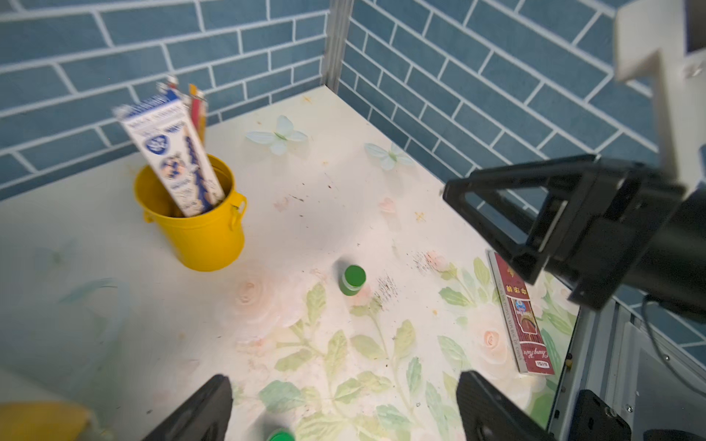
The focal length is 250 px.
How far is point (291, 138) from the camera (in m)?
0.499
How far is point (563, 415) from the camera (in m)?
0.342
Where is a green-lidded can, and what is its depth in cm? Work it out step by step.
Pixel: (351, 282)
Endpoints: (344, 293), (361, 267)
Span in pixels = sqrt((361 - 344)^2 + (293 - 267)^2) = 31 px
Physical span ≈ 4.2 cm
Depth = focal length * physical span / span in pixels = 250 * 4.2 / 31 = 33.9 cm
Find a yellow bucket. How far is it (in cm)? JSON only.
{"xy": [207, 239], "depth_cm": 28.5}
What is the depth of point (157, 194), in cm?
28.1
